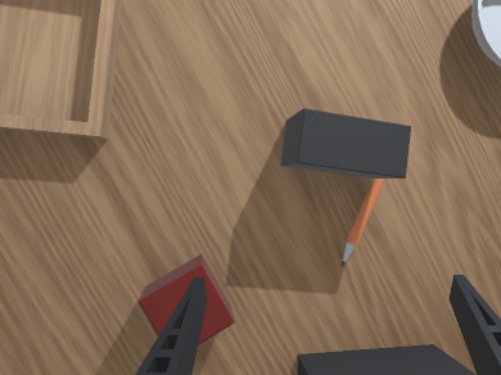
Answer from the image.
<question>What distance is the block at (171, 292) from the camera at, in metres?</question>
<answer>0.246 m.</answer>
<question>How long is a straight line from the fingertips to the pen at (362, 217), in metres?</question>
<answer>0.154 m.</answer>
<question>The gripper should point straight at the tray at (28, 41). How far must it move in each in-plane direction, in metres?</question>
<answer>Left 0.172 m; up 0.050 m.</answer>
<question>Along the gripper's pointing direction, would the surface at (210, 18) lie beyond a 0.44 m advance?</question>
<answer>No.</answer>
